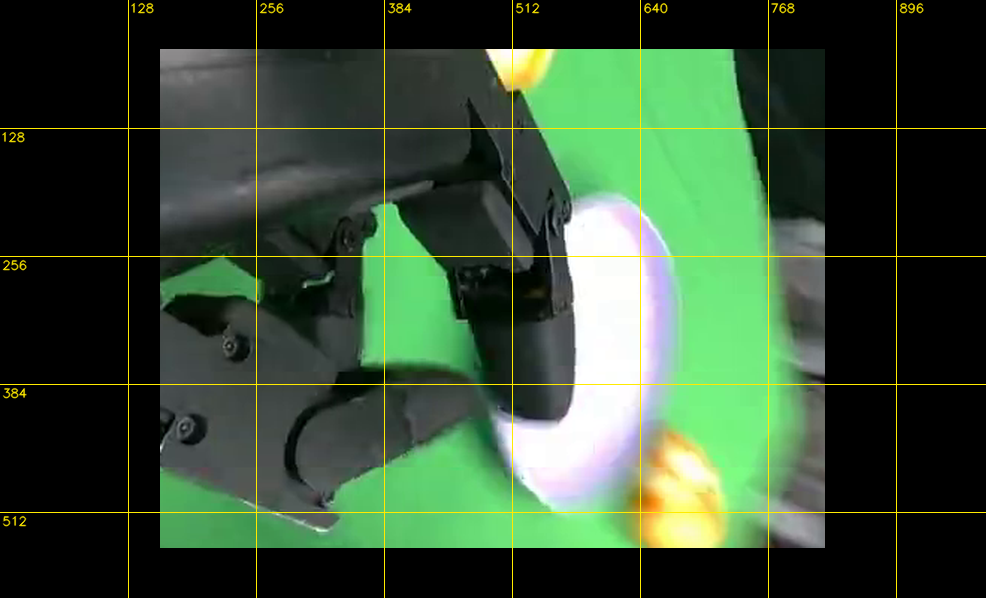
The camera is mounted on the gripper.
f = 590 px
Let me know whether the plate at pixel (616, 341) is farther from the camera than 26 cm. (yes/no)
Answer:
Yes.
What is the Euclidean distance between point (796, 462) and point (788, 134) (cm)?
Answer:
199.3
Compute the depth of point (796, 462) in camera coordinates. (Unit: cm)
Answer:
244.6
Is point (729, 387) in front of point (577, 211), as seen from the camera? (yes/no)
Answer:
No.
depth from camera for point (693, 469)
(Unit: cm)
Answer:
51.1
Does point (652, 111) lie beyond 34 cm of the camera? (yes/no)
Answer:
Yes.
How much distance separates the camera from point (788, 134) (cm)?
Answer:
89.3
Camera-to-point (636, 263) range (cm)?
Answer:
42.8
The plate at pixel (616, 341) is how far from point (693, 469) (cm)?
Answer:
16.5
